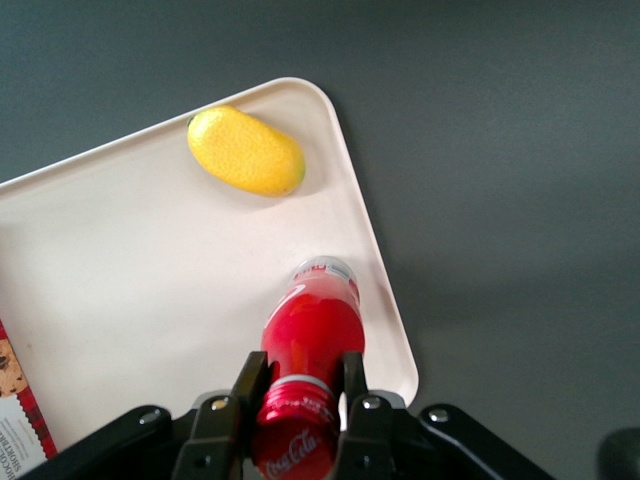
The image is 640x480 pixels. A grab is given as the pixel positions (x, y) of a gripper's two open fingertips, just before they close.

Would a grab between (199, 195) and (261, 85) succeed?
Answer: Yes

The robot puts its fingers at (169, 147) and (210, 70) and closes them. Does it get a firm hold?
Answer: No

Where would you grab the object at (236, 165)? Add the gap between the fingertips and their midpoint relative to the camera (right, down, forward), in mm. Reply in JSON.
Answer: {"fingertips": [[230, 197], [271, 110]], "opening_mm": 68, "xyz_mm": [-53, -61, 274]}

